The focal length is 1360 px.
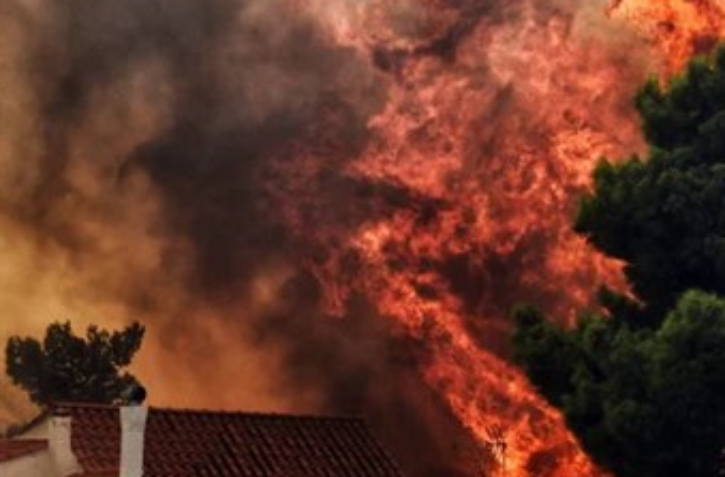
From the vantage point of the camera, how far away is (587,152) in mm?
44976

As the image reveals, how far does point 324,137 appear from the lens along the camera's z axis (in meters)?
54.1

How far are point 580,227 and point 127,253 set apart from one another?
2993 cm

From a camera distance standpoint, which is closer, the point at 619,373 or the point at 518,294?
the point at 619,373

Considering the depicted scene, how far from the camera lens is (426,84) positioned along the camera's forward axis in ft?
170

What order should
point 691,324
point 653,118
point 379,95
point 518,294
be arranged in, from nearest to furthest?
point 691,324, point 653,118, point 518,294, point 379,95

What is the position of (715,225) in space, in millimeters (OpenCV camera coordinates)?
(7624, -278, 29332)

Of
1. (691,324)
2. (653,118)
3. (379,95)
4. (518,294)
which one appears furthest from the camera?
(379,95)

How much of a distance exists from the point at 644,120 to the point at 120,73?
104ft

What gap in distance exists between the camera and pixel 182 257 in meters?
56.8

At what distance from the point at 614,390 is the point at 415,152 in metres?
23.1

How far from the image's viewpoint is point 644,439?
2741 cm

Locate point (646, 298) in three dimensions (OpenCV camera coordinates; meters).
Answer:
(6.53, 1.37, 31.13)

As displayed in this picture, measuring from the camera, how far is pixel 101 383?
51.3 m

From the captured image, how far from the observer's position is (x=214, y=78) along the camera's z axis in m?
57.5

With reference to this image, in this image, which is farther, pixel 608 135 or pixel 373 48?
pixel 373 48

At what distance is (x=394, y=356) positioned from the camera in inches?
1914

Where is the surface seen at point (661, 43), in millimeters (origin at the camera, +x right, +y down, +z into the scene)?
(9733, -6316, 44454)

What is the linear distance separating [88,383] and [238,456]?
68.1ft

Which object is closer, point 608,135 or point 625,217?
point 625,217

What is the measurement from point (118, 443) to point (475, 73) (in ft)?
75.1

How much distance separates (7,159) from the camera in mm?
59381

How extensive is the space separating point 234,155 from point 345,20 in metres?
7.16
